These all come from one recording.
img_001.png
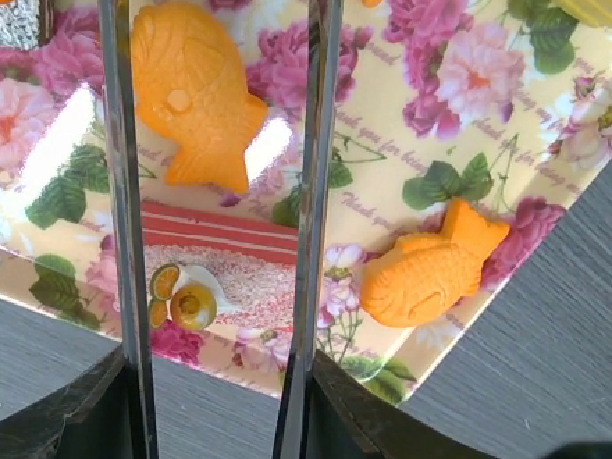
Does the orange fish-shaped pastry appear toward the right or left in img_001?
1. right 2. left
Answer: 2. left
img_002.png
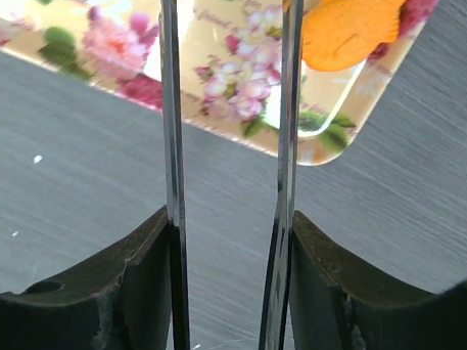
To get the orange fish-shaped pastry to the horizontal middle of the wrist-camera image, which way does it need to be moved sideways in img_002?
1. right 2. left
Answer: 2. left
